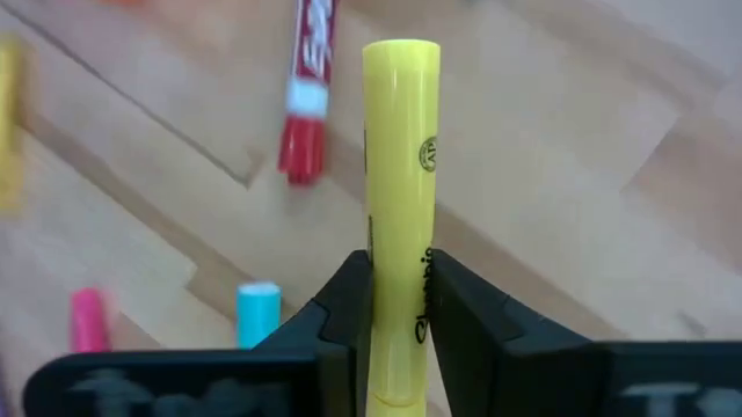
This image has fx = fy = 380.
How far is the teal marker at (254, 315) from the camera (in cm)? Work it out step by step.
Actual span: about 1.8 cm
Edges: (238, 315), (279, 315)
Span in the image = 279 - 238 = 41 px
Distance from the camera = focal length * actual span / span in the image = 380 * 1.8 / 41 = 16.7 cm
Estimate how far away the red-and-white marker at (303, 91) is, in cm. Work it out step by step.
Actual span: about 1.7 cm
Edges: (287, 90), (329, 93)
Span in the image = sqrt((329 - 287)^2 + (93 - 90)^2) = 42 px
Distance from the camera = focal length * actual span / span in the image = 380 * 1.7 / 42 = 15.4 cm
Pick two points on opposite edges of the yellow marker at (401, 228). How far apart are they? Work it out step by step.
Actual span: about 1.6 cm
Edges: (369, 228), (433, 228)
Span in the image = 433 - 369 = 64 px
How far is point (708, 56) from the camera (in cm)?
14.8
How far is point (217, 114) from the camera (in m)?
0.174
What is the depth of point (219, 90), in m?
0.172
